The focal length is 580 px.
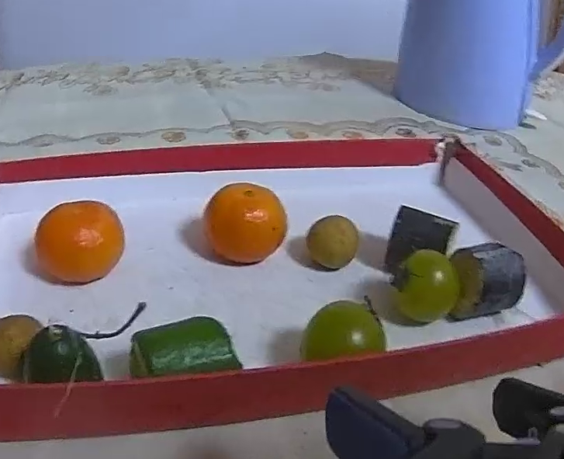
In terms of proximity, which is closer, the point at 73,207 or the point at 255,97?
the point at 73,207

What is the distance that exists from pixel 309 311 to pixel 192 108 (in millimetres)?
299

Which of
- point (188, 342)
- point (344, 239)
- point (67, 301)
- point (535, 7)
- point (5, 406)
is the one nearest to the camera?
point (5, 406)

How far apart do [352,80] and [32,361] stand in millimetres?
539

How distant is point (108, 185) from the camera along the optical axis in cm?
33.9

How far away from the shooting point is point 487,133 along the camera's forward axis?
1.823 ft

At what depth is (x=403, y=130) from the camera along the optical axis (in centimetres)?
51.7

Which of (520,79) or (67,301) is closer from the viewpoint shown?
(67,301)

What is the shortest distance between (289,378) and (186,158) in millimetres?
191

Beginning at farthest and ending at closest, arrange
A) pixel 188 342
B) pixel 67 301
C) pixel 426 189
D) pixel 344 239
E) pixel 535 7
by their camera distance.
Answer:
pixel 535 7
pixel 426 189
pixel 344 239
pixel 67 301
pixel 188 342

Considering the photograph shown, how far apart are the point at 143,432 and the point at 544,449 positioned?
153 millimetres

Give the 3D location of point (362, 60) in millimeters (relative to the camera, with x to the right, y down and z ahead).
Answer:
(112, -218, 734)

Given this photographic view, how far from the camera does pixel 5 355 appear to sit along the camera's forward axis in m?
0.20

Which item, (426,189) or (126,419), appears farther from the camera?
(426,189)

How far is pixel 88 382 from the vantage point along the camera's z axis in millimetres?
176

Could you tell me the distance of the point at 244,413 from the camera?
0.21m

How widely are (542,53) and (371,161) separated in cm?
30.7

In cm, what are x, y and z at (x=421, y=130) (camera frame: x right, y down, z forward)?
(13.2, -9.0, 52.2)

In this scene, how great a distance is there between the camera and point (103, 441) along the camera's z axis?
0.19 meters

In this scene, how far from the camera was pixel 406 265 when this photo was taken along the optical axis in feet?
0.89

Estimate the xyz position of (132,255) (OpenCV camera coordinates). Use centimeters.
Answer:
(-7.9, 1.4, 30.0)

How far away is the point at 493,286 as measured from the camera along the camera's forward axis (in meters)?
0.27

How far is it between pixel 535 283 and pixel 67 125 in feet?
1.26
